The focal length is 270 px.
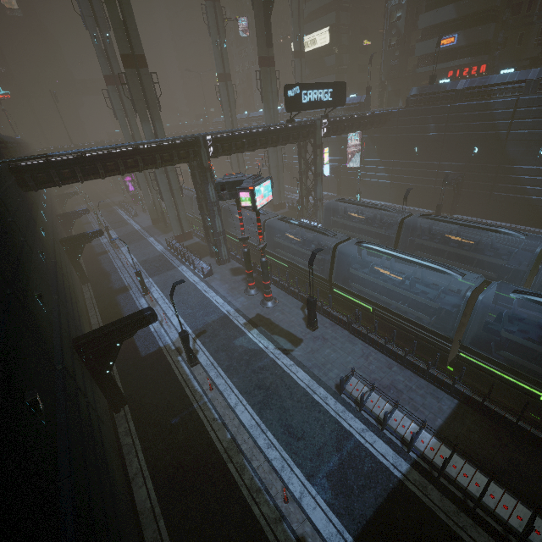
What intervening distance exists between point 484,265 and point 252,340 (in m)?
16.9

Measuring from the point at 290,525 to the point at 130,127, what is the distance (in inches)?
1691

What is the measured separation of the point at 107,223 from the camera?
45812mm

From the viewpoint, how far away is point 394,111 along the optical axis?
34.7 meters

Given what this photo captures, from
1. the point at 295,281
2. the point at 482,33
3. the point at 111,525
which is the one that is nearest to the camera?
the point at 111,525

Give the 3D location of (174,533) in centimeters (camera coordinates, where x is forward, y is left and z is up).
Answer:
(981, 351, -952)

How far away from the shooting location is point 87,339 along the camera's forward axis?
12.1m

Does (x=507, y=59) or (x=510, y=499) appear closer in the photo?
(x=510, y=499)

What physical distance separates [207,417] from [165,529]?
427 centimetres

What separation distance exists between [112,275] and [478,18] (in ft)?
171

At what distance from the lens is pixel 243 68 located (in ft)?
247

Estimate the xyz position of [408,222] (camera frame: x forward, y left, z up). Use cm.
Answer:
(2122, -1078, 381)

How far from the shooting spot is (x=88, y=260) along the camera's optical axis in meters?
32.8

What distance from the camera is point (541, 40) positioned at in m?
31.7

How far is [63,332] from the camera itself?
1156cm

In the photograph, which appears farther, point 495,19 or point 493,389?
point 495,19

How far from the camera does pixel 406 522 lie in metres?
9.45

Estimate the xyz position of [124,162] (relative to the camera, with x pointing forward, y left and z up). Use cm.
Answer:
(1944, 1054, 781)

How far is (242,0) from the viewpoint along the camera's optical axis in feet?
209

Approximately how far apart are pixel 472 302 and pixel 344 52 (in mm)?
57973

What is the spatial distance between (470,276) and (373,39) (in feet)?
195

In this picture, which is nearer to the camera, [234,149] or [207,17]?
[234,149]

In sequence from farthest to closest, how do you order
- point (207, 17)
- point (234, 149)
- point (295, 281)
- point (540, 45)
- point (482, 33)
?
point (207, 17), point (482, 33), point (540, 45), point (234, 149), point (295, 281)
